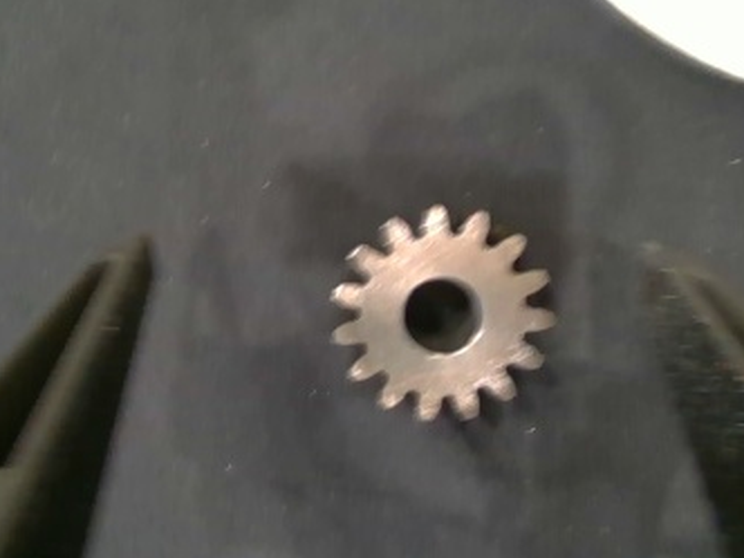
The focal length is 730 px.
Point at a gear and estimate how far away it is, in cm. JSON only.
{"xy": [447, 319], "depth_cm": 16.2}
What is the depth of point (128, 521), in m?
0.178
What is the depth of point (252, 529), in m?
0.177
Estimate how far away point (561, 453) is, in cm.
16.9
